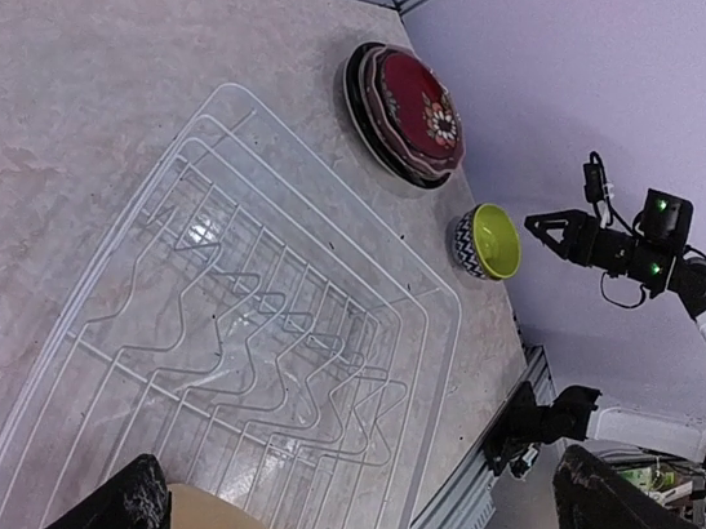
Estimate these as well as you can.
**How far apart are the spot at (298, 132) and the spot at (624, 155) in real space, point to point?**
around 54.0 centimetres

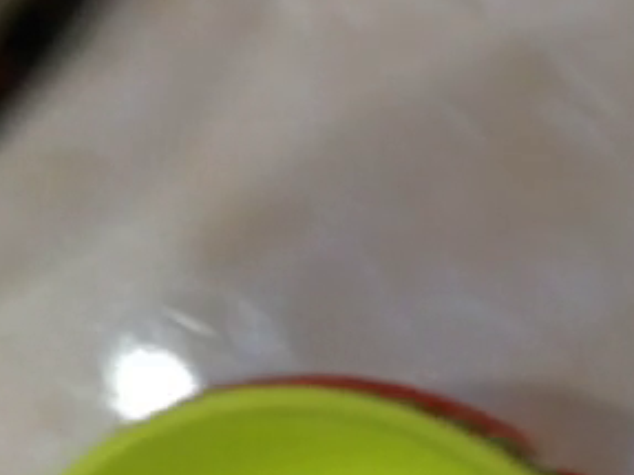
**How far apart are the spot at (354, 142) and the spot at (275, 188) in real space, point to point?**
around 1.8 centimetres

